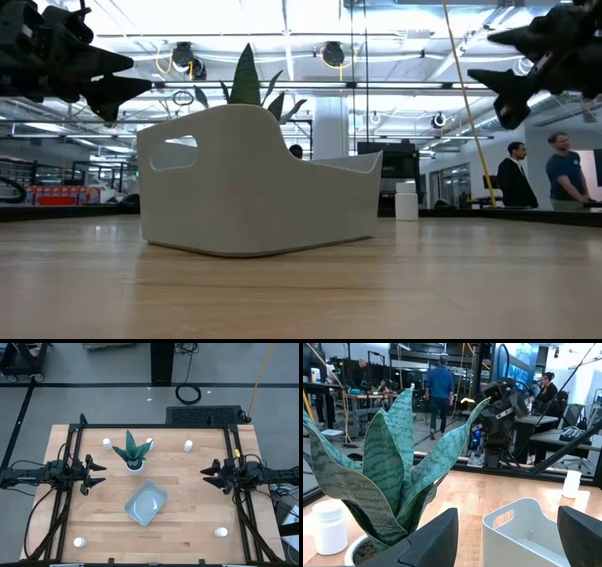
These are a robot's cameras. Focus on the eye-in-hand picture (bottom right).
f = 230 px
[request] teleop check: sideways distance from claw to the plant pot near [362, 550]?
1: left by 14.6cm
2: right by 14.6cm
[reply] 1
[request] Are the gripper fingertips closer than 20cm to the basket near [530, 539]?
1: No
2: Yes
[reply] 1
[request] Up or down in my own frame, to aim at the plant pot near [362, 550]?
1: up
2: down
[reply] 2
